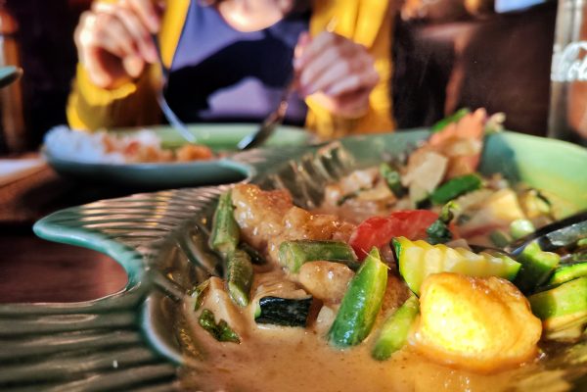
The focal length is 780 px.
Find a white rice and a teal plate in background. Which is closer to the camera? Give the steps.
White rice: at (93, 144), depth ≈ 83.9 cm
Teal plate in background: at (187, 169), depth ≈ 72.0 cm
Comparison: 72.0 < 83.9
Closer to the camera: teal plate in background
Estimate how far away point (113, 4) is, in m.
1.108
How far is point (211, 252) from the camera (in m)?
0.543
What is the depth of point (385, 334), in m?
0.462
